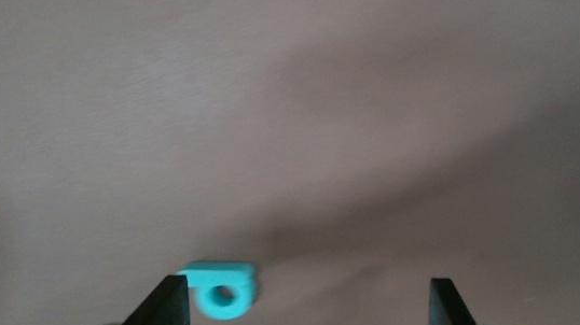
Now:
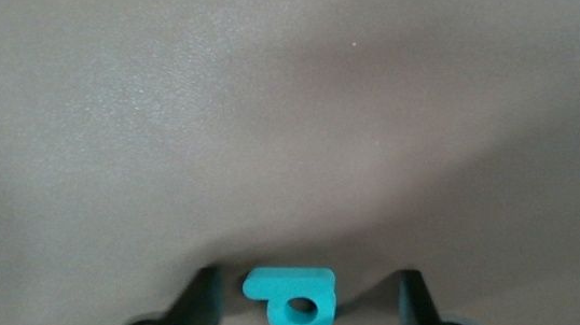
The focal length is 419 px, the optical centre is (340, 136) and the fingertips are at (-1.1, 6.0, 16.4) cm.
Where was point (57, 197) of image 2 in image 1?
[43, 198]
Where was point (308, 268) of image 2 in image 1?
[231, 263]
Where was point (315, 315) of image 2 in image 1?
[234, 299]
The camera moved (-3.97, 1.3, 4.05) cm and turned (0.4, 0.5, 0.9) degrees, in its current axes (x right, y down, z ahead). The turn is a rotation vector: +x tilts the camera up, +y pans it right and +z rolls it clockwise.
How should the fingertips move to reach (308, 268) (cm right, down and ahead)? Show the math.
In image 1: (231, 263)
Lens distortion: small
Corrected for the turn = (231, 263) rotated by (-0.4, -0.5, -0.9) degrees = (229, 268)
Parallax in x = 229 - 308 = -79 px
Pixels from centre = 229 - 340 = -111 px
Depth = (focal length * move right - pixels from centre * move ahead) / parallax = (419 * (-3.97) - (-111) * 4.05) / (-79) = (-1663.43 - (-449.55)) / (-79) = -1213.88 / (-79) = 15.4 cm
Right of the camera = (x - centre x) * depth / focal length = (308 - 340) * 15.4 / 419 = -1.2 cm
Down from the camera = (y - centre y) * depth / focal length = (268 - 136) * 15.4 / 419 = 4.9 cm
From the fingertips = (right, down, depth) - fingertips = (-1.2, 4.9, 15.4) - (-1.1, 6.0, 16.4) = (-0.1, -1.1, -1.0) cm
Between the fingers? maybe
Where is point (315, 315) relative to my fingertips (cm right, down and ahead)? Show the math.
In image 1: (234, 299)
Lens distortion: small
Corrected for the turn = (234, 299) rotated by (-0.4, -0.5, -0.9) degrees = (232, 304)
Parallax in x = 232 - 315 = -83 px
Pixels from centre = 232 - 340 = -108 px
Depth = (focal length * move right - pixels from centre * move ahead) / parallax = (419 * (-3.97) - (-108) * 4.05) / (-83) = (-1663.43 - (-437.4)) / (-83) = -1226.03 / (-83) = 14.8 cm
Right of the camera = (x - centre x) * depth / focal length = (315 - 340) * 14.8 / 419 = -0.9 cm
Down from the camera = (y - centre y) * depth / focal length = (315 - 136) * 14.8 / 419 = 6.3 cm
From the fingertips = (right, down, depth) - fingertips = (-0.9, 6.3, 14.8) - (-1.1, 6.0, 16.4) = (0.2, 0.3, -1.6) cm
Between the fingers? yes
